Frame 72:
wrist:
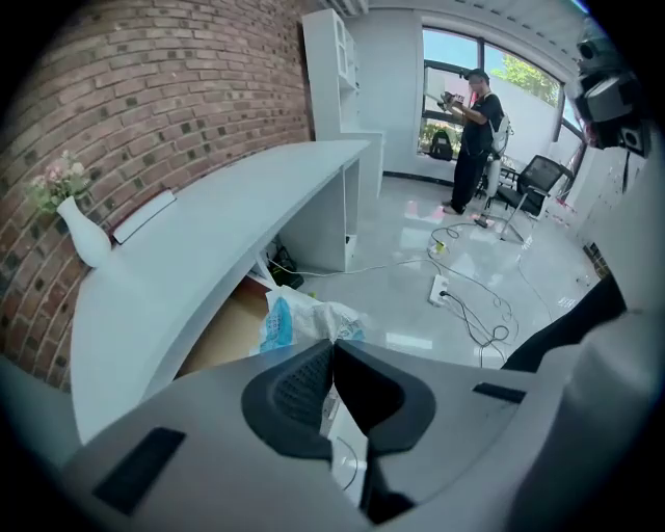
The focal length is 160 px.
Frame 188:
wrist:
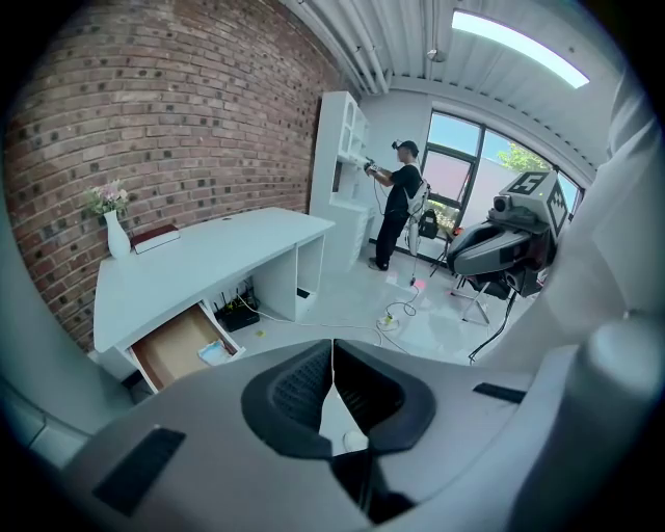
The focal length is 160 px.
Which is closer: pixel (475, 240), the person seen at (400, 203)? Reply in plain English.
Comparing how far pixel (475, 240) and the person seen at (400, 203) are from the camera, the nearer is pixel (475, 240).
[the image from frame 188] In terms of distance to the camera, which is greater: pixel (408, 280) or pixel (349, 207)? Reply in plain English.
Of pixel (408, 280) and pixel (349, 207), the camera is farther from pixel (408, 280).
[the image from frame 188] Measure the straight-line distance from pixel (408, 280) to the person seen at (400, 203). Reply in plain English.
Straight-line distance, pixel (408, 280) to the person seen at (400, 203): 107.7 cm.
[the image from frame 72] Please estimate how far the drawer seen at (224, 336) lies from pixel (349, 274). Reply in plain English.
The 3D distance between the drawer seen at (224, 336) and pixel (349, 274) comes to 91.0 cm.
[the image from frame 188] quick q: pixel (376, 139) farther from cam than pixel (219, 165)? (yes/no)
yes
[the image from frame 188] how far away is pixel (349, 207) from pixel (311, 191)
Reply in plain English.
Between pixel (311, 191) and pixel (349, 207), the distance is 56.6 cm.
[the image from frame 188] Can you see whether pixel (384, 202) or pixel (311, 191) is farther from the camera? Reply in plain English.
Measured from the camera, the farther of pixel (384, 202) and pixel (311, 191) is pixel (384, 202).
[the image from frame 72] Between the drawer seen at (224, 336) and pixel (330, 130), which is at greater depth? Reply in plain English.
Measured from the camera, the farther of the drawer seen at (224, 336) and pixel (330, 130) is pixel (330, 130).
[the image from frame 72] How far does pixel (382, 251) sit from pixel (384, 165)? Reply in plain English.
Pixel (384, 165) and pixel (382, 251) sit about 201.7 cm from each other.
